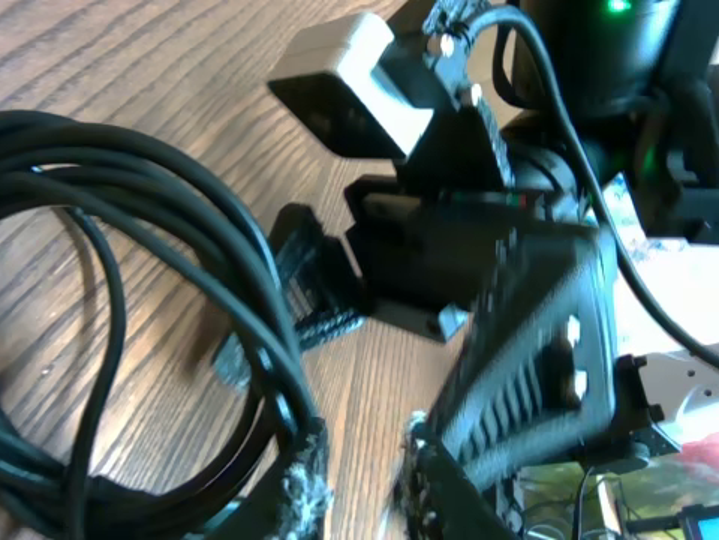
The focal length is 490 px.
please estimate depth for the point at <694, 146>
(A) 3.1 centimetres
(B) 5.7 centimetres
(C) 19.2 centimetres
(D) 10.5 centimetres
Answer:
C
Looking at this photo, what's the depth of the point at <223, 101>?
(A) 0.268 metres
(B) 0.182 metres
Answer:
A
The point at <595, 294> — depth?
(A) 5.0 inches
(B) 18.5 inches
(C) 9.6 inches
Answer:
A
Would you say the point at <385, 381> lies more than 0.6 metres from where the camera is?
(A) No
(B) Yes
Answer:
A
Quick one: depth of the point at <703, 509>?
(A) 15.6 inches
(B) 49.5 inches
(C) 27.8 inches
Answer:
B
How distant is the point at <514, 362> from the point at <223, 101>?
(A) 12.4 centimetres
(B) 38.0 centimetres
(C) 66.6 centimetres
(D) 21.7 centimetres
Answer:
D
